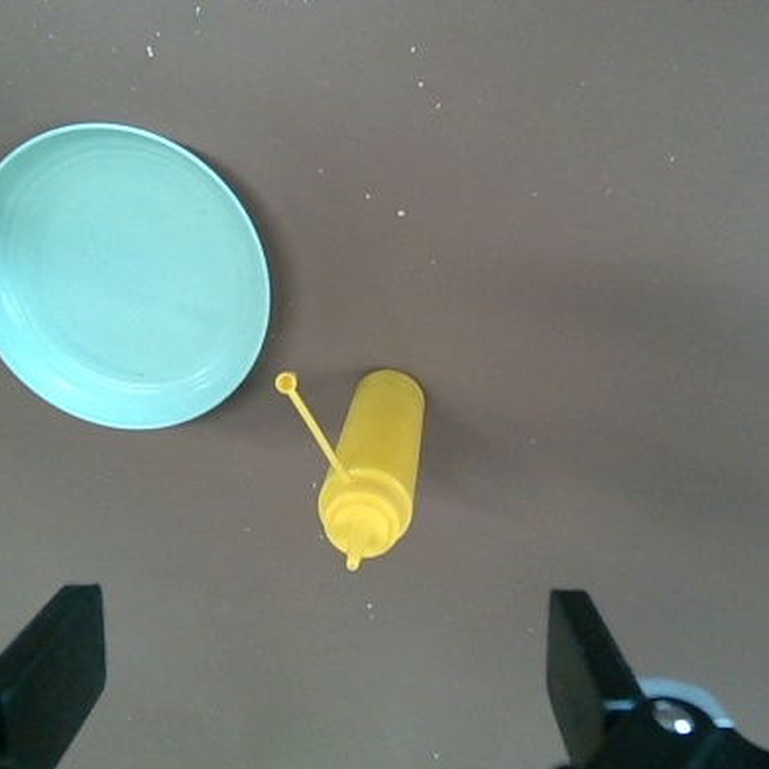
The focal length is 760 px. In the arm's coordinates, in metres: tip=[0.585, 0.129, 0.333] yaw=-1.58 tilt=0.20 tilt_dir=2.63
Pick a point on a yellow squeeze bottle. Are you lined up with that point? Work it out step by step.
Yellow squeeze bottle: pixel (368, 488)
Where the gripper would land: (413, 270)
Offset right in the image ≈ -0.014 m
Offset up in the image ≈ -0.075 m
Image right, in the arm's axes = (cos(yaw), sin(yaw)) = (cos(-1.58), sin(-1.58)) = (-0.009, -1.000)
Image up, in the arm's axes = (-sin(yaw), cos(yaw)) = (1.000, -0.009)
Move = offset right * image right + offset up * image up = -0.014 * (-0.009, -1.000) + (-0.075) * (1.000, -0.009) = (-0.075, 0.015) m
New position = tip + move = (0.585, 0.129) + (-0.075, 0.015) = (0.510, 0.144) m
Length of the move = sqrt((-0.075)^2 + 0.015^2) = 0.076 m
Lined up (within 0.02 m)? 0.076 >= 0.02, so no
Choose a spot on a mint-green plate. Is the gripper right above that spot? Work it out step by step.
Mint-green plate: pixel (115, 262)
Where the gripper would land: (413, 270)
Offset right in the image ≈ -0.195 m
Offset up in the image ≈ 0.005 m
Image right, in the arm's axes = (cos(yaw), sin(yaw)) = (cos(-1.58), sin(-1.58)) = (-0.009, -1.000)
Image up, in the arm's axes = (-sin(yaw), cos(yaw)) = (1.000, -0.009)
Move = offset right * image right + offset up * image up = -0.195 * (-0.009, -1.000) + 0.005 * (1.000, -0.009) = (0.007, 0.195) m
New position = tip + move = (0.585, 0.129) + (0.007, 0.195) = (0.592, 0.324) m
Length of the move = sqrt(0.007^2 + 0.195^2) = 0.195 m
Lined up (within 0.02 m)? 0.195 >= 0.02, so no
